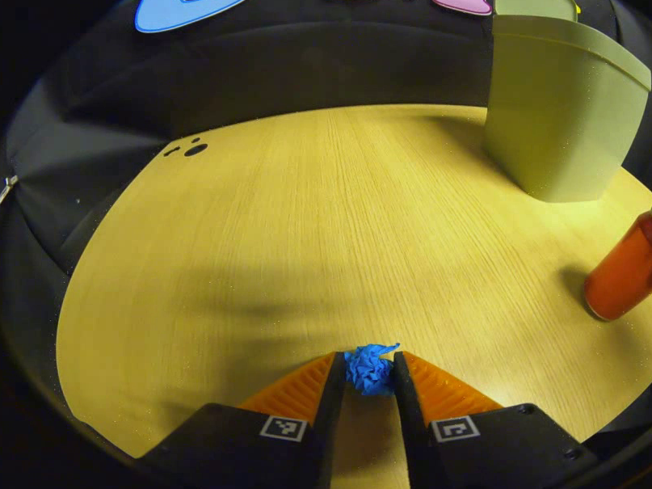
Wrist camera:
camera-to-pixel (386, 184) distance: 28.9 centimetres
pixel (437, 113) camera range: 45.9 centimetres
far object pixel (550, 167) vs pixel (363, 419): pixel (550, 167)
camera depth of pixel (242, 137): 46.0 centimetres
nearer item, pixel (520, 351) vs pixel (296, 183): pixel (520, 351)
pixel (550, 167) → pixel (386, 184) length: 20.2 centimetres
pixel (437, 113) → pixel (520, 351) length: 54.0 centimetres
